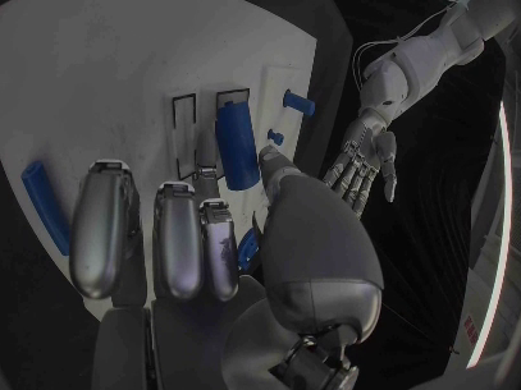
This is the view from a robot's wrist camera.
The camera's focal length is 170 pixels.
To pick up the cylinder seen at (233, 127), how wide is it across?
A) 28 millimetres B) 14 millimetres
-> A) 28 millimetres
